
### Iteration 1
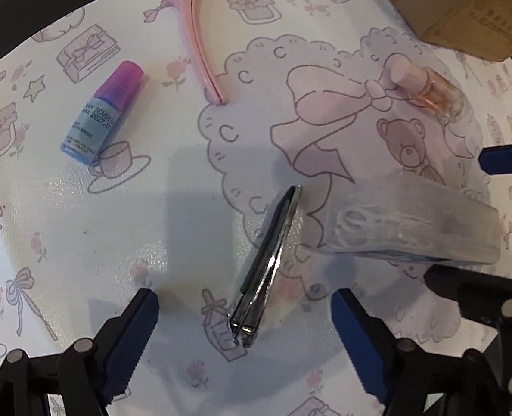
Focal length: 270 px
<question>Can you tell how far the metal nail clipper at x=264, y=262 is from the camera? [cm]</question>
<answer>11.2</answer>
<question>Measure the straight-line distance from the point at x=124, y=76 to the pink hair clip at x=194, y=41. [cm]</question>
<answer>4.5</answer>
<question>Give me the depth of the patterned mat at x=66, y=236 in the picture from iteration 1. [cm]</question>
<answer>10.2</answer>
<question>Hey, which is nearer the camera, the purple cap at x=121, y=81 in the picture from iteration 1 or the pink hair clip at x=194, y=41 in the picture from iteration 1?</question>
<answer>purple cap</answer>

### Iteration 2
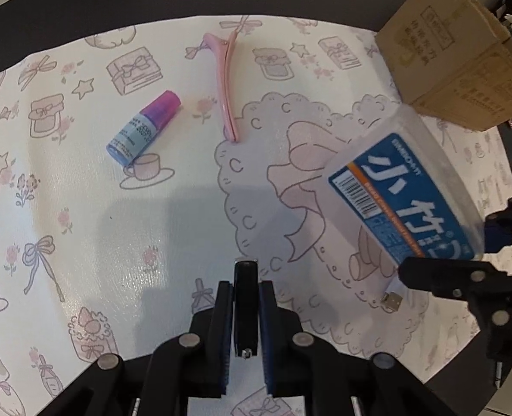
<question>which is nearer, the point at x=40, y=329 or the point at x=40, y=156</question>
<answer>point at x=40, y=329</answer>
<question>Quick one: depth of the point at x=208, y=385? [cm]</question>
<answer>5.9</answer>
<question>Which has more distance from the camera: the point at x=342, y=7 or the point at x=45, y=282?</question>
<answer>point at x=342, y=7</answer>
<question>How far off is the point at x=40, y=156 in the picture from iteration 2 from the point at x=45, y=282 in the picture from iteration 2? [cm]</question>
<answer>9.0</answer>
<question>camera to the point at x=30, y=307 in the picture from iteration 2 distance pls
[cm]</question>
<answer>12.2</answer>
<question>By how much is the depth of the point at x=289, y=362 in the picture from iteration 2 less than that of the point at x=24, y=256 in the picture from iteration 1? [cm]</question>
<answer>2.9</answer>
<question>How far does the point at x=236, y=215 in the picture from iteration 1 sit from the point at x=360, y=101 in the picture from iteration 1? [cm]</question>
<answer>9.7</answer>
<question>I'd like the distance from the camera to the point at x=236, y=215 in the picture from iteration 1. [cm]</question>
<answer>11.8</answer>
